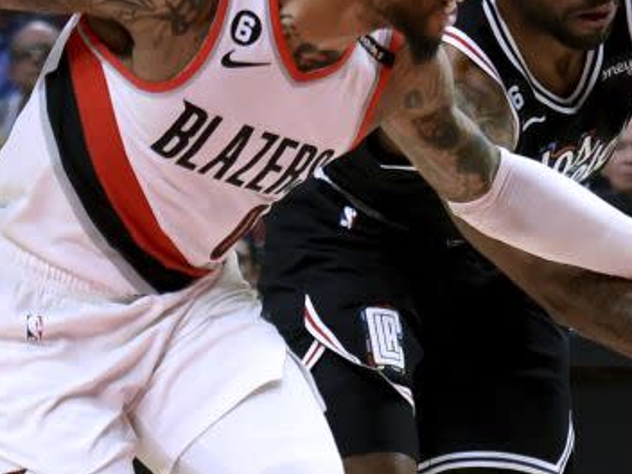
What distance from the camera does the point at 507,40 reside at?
33.9 ft

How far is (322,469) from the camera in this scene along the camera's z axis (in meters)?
8.25

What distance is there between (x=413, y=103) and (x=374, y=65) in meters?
0.22

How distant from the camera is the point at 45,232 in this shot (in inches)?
338

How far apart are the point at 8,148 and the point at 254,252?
6.66m

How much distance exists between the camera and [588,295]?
9798 mm

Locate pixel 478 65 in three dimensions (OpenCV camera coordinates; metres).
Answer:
(0.36, -0.38, 10.16)

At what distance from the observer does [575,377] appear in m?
13.3

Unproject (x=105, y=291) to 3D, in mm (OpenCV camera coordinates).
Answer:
(-392, 102, 8564)

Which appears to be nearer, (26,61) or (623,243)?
(623,243)

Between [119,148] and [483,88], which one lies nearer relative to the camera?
[119,148]

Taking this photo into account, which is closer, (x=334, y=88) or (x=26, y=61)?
(x=334, y=88)

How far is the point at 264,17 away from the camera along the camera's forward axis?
823 cm

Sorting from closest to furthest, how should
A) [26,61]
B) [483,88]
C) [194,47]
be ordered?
[194,47] < [483,88] < [26,61]

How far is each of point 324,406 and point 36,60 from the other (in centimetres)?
951

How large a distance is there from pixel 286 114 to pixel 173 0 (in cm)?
40

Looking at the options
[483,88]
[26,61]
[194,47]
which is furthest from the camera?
[26,61]

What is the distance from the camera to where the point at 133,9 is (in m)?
8.09

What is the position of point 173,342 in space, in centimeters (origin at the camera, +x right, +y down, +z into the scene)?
(-27, 20, 857)

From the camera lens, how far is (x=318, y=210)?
10.7m

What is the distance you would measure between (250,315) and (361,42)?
618mm

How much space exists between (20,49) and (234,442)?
11272 mm

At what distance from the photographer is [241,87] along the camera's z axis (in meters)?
8.24
